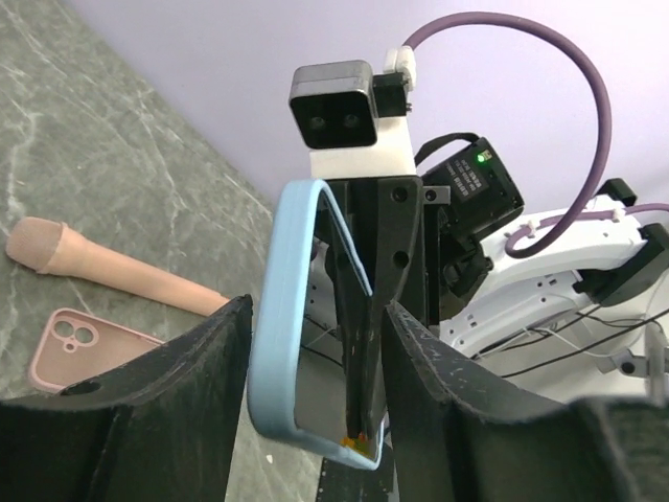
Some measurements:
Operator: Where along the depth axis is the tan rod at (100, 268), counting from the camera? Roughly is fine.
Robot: 43 cm.
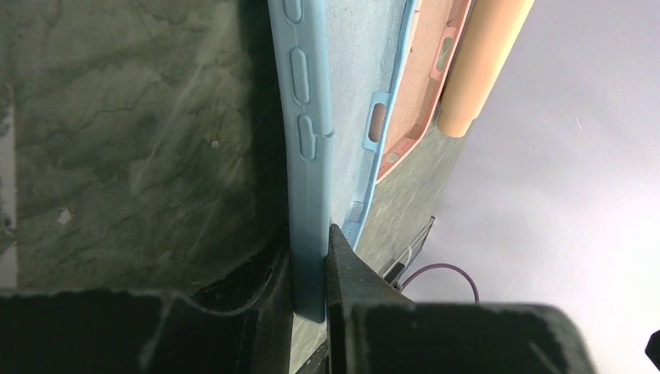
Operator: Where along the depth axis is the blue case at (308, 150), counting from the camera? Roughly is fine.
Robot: 9 cm.
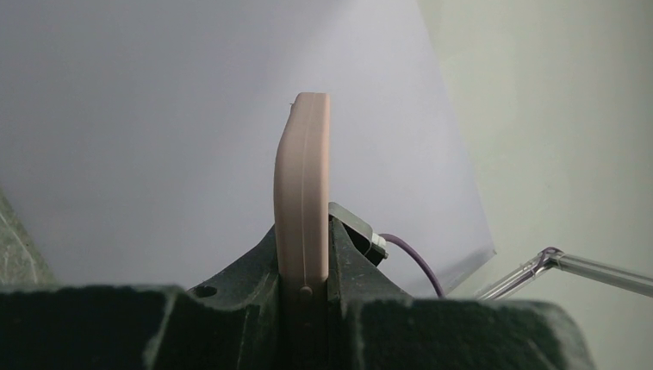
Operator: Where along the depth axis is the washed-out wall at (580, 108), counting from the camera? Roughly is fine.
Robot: 107 cm.
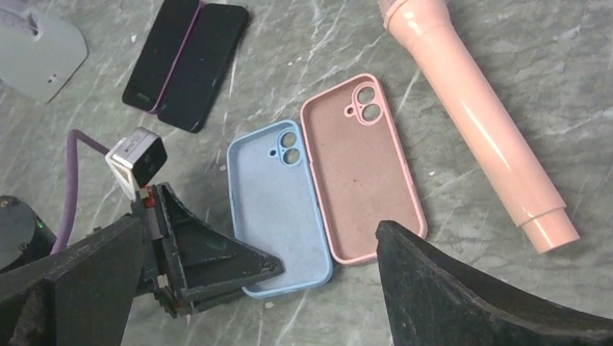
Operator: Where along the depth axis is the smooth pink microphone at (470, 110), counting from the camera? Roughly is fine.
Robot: 32 cm.
